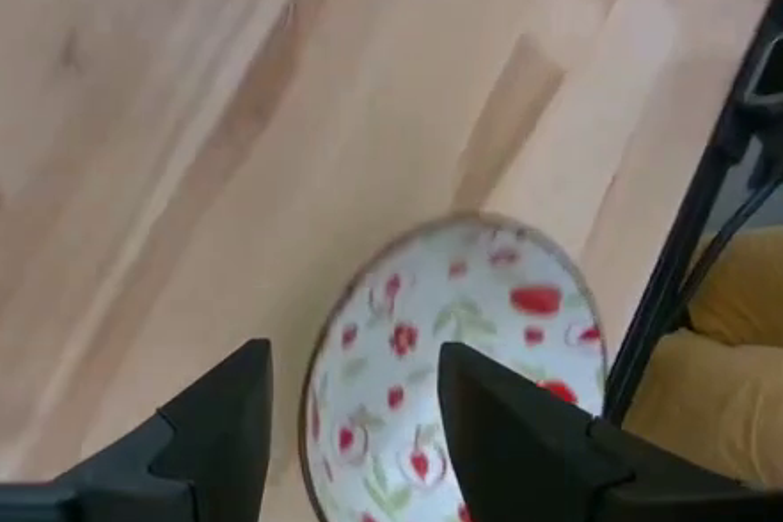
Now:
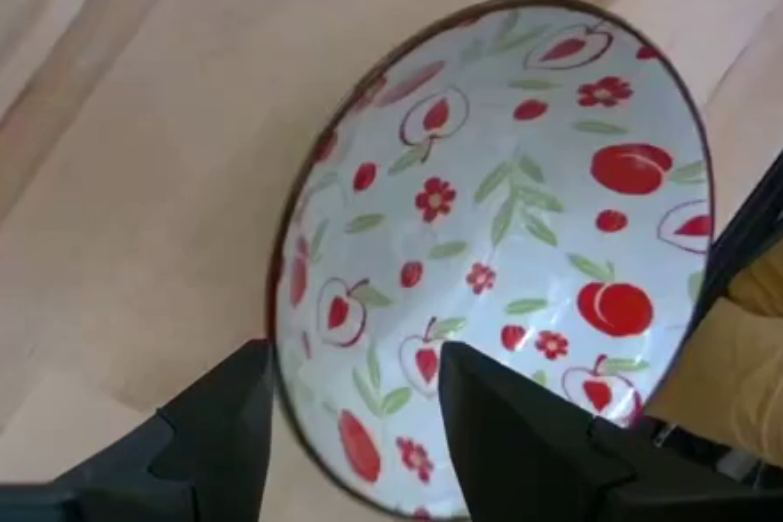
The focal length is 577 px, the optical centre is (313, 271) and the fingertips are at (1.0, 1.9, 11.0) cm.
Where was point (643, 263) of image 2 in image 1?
[562, 363]
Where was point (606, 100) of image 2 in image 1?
[507, 261]
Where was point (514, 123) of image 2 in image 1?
[449, 279]
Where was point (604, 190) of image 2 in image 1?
[523, 315]
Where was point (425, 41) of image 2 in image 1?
[380, 258]
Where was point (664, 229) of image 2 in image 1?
[570, 338]
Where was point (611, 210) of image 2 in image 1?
[531, 328]
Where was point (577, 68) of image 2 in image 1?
[482, 246]
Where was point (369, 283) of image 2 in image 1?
[365, 410]
